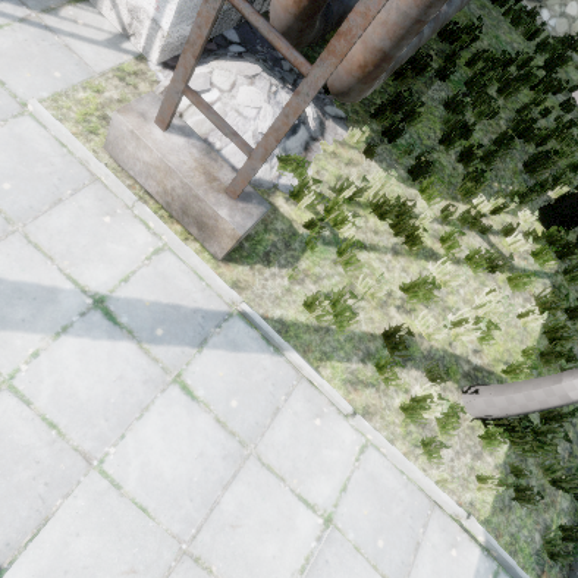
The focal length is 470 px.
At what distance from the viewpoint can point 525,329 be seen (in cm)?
744

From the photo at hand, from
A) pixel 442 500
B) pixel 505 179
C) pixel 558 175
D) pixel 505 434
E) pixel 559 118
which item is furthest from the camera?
pixel 559 118

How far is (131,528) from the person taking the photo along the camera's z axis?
3.65 m

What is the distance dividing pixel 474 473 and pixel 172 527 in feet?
12.0

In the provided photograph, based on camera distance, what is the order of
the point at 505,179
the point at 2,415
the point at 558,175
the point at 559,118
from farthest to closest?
the point at 559,118, the point at 558,175, the point at 505,179, the point at 2,415

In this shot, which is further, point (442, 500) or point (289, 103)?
point (442, 500)

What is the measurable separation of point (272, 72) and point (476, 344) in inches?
184

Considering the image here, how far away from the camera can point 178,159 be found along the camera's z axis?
4595mm

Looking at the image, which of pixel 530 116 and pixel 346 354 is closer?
pixel 346 354

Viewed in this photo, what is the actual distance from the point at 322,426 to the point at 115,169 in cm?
349

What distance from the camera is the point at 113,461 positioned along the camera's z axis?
3.79 metres

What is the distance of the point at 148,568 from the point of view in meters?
3.61

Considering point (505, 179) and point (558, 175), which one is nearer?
point (505, 179)

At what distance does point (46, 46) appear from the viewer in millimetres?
5028

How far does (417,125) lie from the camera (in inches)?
326

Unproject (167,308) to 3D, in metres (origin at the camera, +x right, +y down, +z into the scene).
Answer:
(-1.22, 0.19, 4.56)

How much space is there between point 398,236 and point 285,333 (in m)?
2.58

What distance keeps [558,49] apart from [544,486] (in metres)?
11.4

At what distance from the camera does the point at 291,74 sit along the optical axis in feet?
23.2

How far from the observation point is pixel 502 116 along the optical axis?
10050 millimetres

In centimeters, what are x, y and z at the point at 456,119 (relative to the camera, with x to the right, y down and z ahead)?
(291, -299, 853)

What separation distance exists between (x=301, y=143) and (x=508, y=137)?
4.89m

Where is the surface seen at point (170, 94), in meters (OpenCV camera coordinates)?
(-1.12, -1.83, 4.28)
